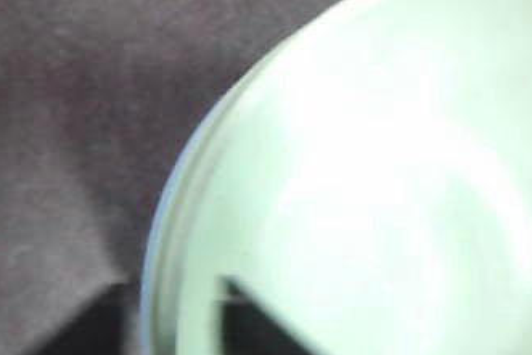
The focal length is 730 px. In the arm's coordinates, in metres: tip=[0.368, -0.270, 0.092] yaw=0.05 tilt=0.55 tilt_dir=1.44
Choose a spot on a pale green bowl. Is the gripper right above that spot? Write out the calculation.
Pale green bowl: pixel (436, 180)
Going straight down, the gripper lands at: (173, 300)
Error right in the picture ≈ 0.082 m
Error up in the picture ≈ 0.032 m
Picture right, in the arm's axes = (cos(yaw), sin(yaw)) = (cos(0.05), sin(0.05)) = (0.999, 0.050)
Picture up, in the arm's axes = (-sin(yaw), cos(yaw)) = (-0.050, 0.999)
Move = error right × picture right + error up × picture up = 0.082 × (0.999, 0.050) + 0.032 × (-0.050, 0.999) = (0.080, 0.036) m
Target = tip + move = (0.368, -0.270) + (0.080, 0.036) = (0.448, -0.234) m
Distance to move = √(0.080² + 0.036²) = 0.088 m
Lined up (within 0.02 m)? 0.088 ≥ 0.02, so no
